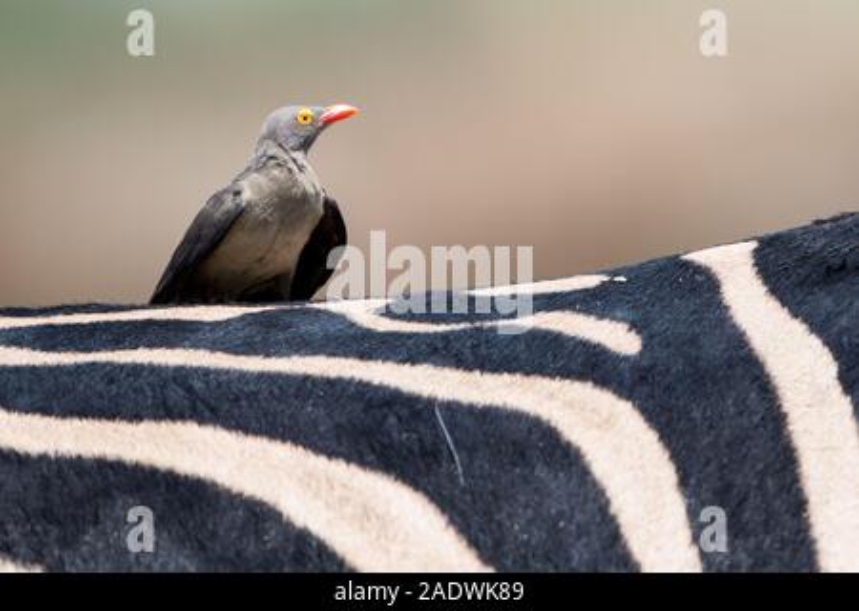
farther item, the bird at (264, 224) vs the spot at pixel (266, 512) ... bird at (264, 224)
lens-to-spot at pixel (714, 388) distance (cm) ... 52.6
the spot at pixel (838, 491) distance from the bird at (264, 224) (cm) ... 37.7
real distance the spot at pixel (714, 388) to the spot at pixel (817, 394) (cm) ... 2.8
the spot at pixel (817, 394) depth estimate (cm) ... 52.4
